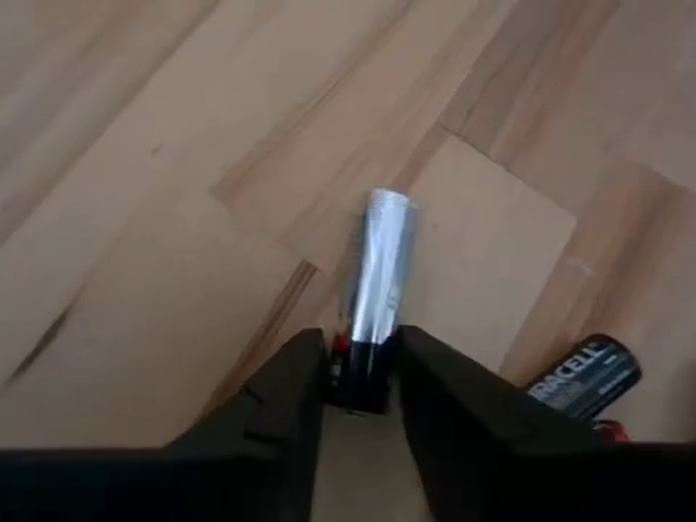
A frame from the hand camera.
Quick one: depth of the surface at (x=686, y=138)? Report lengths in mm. Seen from the camera, the surface at (x=686, y=138) lies at a depth of 135 millimetres.
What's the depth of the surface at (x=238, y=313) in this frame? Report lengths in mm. The distance between the lens and the surface at (x=238, y=313) is 106 millimetres.
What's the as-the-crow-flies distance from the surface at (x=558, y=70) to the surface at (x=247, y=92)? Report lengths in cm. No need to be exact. The distance from the surface at (x=558, y=70) to the surface at (x=247, y=92) is 9 centimetres.
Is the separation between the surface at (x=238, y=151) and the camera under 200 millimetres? Yes.
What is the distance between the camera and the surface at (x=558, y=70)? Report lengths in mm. The surface at (x=558, y=70) sits 134 millimetres from the camera.
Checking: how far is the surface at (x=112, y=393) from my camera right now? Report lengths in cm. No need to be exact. Seen from the camera, the surface at (x=112, y=393) lies at a depth of 10 centimetres.
